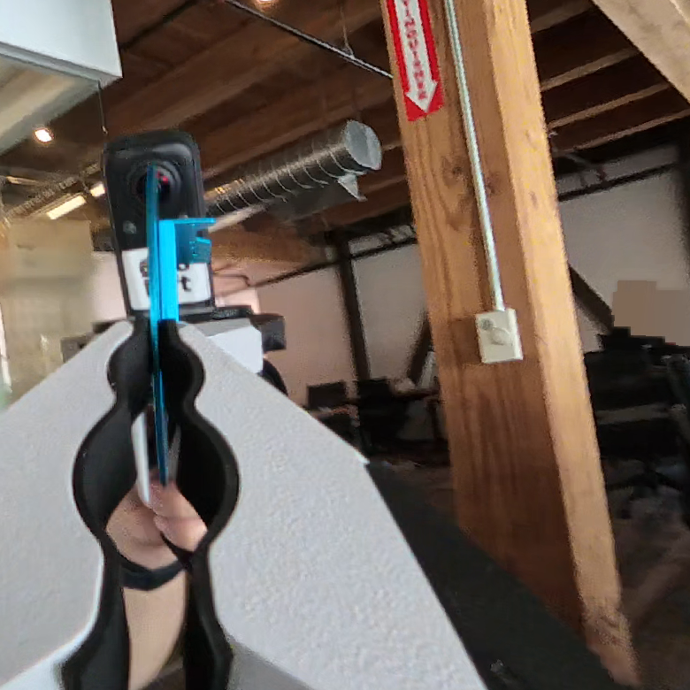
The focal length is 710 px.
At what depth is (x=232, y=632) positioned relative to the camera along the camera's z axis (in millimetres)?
70

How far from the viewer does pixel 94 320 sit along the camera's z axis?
2.703 m

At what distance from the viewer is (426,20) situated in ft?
6.566

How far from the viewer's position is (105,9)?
2.864 m

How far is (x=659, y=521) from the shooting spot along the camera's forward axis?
4405 mm

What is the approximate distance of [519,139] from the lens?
1976mm

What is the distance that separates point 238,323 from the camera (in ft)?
0.844
